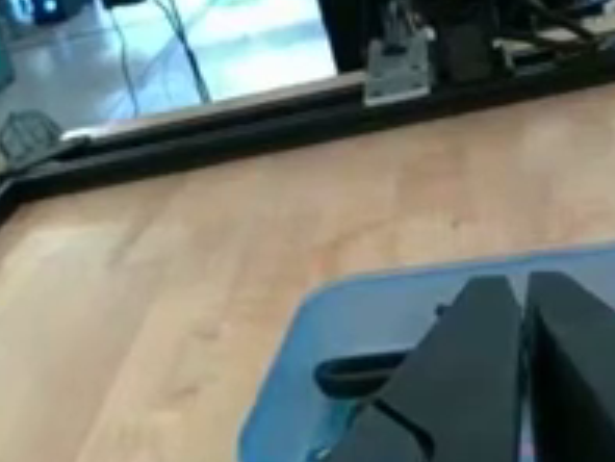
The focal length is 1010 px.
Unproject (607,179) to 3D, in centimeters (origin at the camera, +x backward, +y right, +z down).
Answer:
(-57.9, 17.6, -3.0)

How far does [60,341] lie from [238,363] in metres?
0.123

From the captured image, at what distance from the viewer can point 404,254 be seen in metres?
0.562

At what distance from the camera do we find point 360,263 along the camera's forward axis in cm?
56.4

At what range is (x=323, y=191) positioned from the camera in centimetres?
67.6

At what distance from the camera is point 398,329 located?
454 millimetres

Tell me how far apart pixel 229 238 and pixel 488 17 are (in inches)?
10.41

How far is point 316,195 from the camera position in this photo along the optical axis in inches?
26.49

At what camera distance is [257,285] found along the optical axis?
573 millimetres

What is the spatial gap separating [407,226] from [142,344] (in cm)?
16.4

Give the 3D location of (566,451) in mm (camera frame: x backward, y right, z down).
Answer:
(-88, 23, 19)

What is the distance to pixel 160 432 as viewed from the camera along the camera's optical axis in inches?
18.36

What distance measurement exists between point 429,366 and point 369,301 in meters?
0.377

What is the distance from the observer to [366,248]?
58.3cm

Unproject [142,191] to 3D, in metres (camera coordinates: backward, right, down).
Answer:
(-0.764, -0.120, -0.030)

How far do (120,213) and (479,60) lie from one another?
0.286m

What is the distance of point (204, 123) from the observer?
84.5 cm

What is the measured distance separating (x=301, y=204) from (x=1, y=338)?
0.650ft
